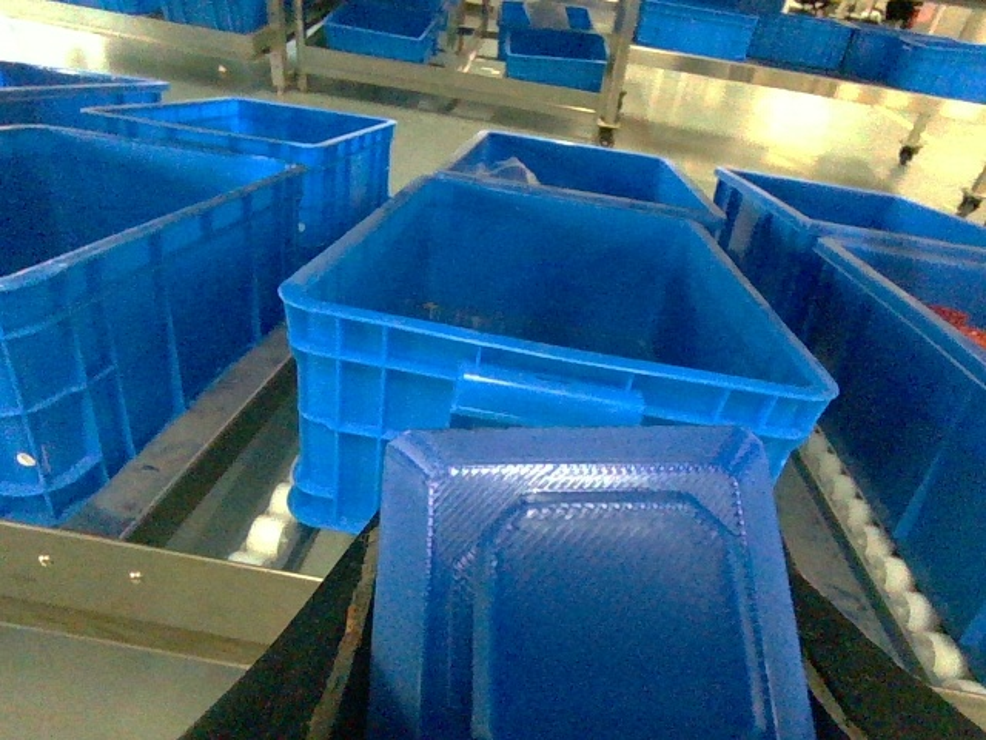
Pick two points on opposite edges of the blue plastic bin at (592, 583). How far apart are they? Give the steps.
Actual size ≈ 4.4 cm
Endpoints: (376, 583), (786, 583)
Size in pixels = 786 - 376 = 410 px
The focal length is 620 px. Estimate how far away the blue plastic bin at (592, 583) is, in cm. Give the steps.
Depth = focal length · actual size / size in pixels = 620 · 4.4 / 410 = 6.7 cm
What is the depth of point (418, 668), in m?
0.06
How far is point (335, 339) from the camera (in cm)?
34.2
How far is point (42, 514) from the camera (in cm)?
38.5
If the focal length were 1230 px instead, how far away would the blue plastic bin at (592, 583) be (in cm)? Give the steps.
Depth = focal length · actual size / size in pixels = 1230 · 4.4 / 410 = 13.2 cm
